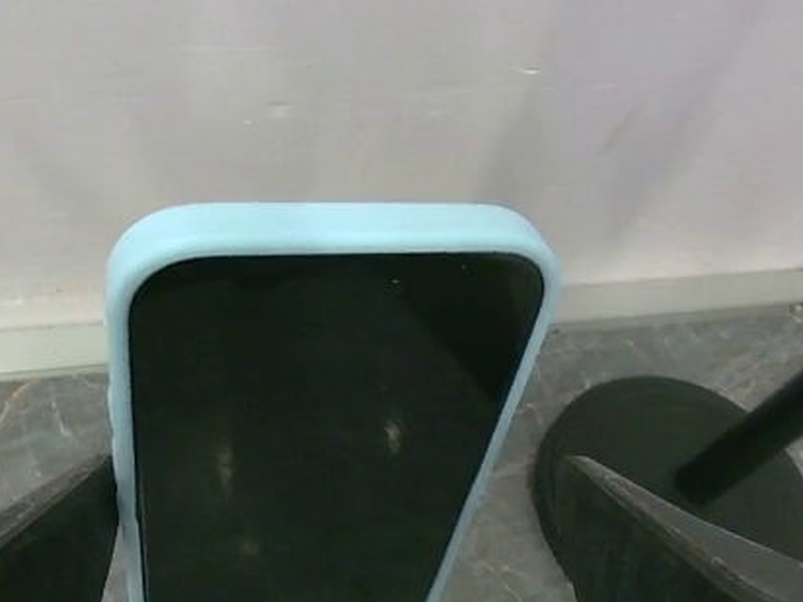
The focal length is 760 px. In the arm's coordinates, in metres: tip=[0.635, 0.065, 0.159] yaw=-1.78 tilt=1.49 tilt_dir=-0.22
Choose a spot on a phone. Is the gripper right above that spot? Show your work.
Phone: at (320, 361)
Going straight down, the gripper lands at: (339, 478)
Gap right in the picture ≈ -0.007 m
Gap up in the picture ≈ 0.004 m
Picture right, in the arm's axes = (cos(yaw), sin(yaw)) = (cos(-1.78), sin(-1.78)) = (-0.208, -0.978)
Picture up, in the arm's axes = (-sin(yaw), cos(yaw)) = (0.978, -0.208)
Move = gap right · picture right + gap up · picture up = -0.007 · (-0.208, -0.978) + 0.004 · (0.978, -0.208) = (0.005, 0.006) m
New position = tip + move = (0.635, 0.065) + (0.005, 0.006) = (0.640, 0.071) m
Length of the move = √(0.005² + 0.006²) = 0.008 m
Lined up (within 0.02 m)? 0.008 < 0.02, so yes
